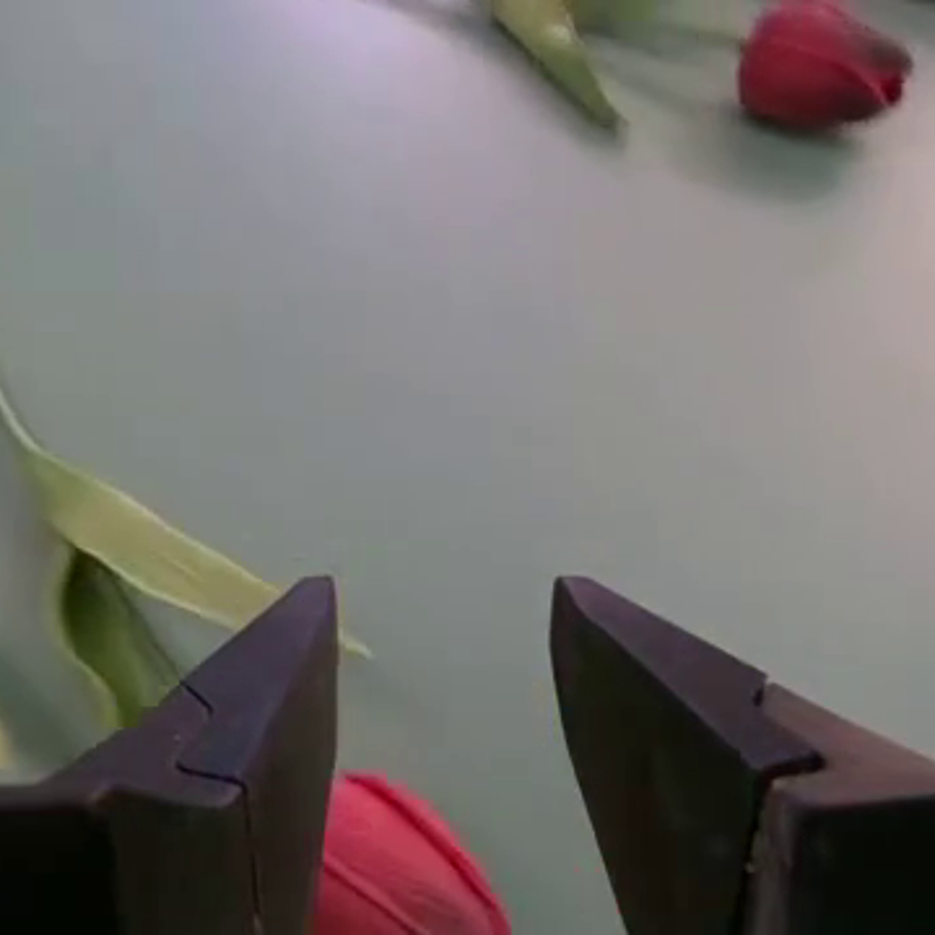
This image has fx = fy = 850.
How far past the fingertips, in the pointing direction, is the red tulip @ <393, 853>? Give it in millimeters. 18 mm.
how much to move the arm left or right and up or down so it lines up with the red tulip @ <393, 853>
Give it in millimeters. 9 mm to the left; 59 mm down.
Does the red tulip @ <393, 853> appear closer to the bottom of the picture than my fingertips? Yes.
